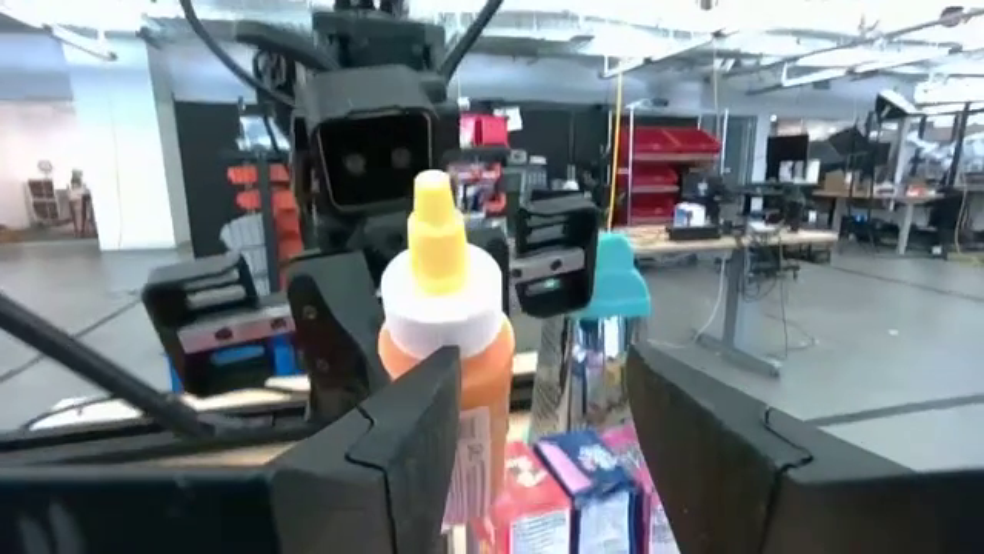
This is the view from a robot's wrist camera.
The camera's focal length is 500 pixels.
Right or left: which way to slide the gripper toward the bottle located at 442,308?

Left

